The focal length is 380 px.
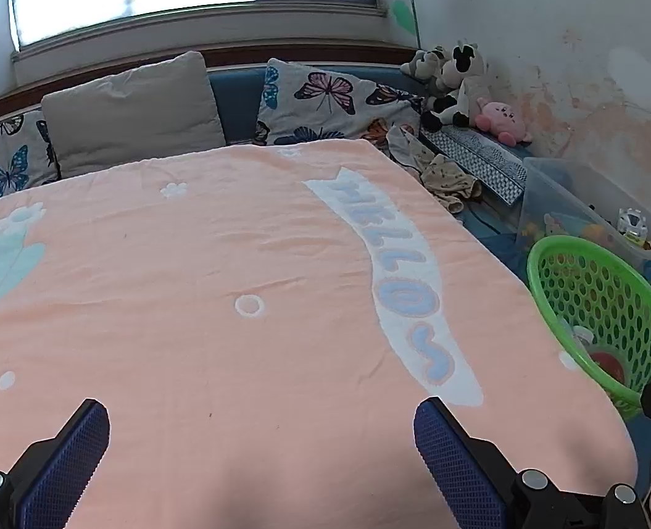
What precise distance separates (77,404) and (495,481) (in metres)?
0.277

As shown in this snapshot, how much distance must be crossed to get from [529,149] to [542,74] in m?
0.281

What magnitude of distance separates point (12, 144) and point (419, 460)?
142.5 cm

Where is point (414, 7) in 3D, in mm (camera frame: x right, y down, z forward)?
(454, -1160, 1408)

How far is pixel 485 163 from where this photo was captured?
1.144 metres

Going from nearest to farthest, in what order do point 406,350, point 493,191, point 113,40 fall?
point 406,350
point 493,191
point 113,40

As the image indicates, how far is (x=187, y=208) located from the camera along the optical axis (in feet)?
1.502

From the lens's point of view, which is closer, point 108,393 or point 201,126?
point 108,393

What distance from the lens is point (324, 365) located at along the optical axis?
27.9 centimetres

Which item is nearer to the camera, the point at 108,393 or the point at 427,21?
the point at 108,393

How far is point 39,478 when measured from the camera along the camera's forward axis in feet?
0.183

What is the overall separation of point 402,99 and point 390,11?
2.614 ft

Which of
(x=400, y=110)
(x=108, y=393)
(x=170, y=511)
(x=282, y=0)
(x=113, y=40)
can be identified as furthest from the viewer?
(x=282, y=0)

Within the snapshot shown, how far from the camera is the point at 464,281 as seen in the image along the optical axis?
373 millimetres

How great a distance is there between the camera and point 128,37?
58.75 inches

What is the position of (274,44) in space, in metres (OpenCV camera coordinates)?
(-0.180, -0.952, 1.439)

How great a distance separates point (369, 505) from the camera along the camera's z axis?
0.193 meters

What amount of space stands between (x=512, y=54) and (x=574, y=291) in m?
1.080

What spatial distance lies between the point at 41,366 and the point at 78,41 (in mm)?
1964

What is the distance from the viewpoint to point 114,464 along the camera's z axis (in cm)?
19.3

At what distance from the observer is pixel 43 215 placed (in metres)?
0.449

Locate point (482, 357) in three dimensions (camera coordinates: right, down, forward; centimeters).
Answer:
(13.4, 7.4, 29.4)

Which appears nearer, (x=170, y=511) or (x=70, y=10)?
(x=170, y=511)
